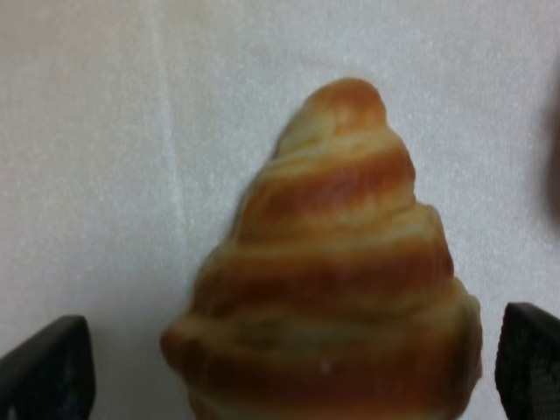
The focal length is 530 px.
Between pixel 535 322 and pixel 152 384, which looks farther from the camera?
pixel 152 384

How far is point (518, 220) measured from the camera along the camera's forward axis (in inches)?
6.45

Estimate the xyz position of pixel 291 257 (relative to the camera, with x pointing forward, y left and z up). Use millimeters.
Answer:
(122, -2, -11)

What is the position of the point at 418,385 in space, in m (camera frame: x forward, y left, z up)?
(0.121, -0.031, -0.039)

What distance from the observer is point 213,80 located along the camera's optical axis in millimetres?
150

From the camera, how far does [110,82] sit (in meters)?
0.15

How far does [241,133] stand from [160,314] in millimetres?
60

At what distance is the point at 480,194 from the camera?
16.1 centimetres

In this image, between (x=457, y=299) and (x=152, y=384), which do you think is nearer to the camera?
(x=457, y=299)

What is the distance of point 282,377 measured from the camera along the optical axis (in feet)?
0.38

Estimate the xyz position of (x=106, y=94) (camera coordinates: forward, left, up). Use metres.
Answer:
(0.149, 0.049, 0.032)

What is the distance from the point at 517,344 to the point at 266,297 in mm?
53

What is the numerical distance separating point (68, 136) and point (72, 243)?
0.102 feet

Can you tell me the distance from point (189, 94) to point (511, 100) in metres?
0.09

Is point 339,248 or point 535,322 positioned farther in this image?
point 339,248

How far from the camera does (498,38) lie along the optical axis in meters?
0.15

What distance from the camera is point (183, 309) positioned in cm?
16.2

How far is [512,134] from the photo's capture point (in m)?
0.16

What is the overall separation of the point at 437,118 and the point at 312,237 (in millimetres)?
60

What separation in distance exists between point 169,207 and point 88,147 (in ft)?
0.09

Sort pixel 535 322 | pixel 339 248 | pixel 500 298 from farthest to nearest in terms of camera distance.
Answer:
pixel 500 298 → pixel 339 248 → pixel 535 322

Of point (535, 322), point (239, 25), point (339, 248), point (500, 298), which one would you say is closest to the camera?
point (535, 322)

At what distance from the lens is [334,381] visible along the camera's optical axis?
0.12 meters
